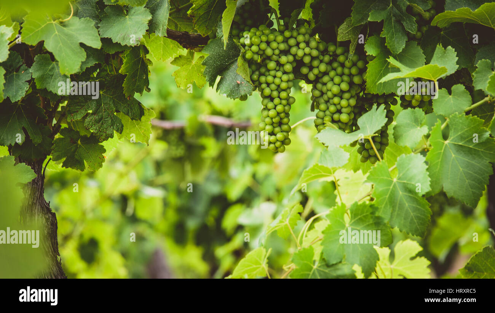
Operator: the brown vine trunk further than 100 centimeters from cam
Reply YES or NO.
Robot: NO
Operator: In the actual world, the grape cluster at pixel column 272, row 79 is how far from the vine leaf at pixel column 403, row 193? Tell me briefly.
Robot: roughly 22.4 centimeters
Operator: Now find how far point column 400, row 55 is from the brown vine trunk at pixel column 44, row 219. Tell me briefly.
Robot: Roughly 52.2 centimeters.
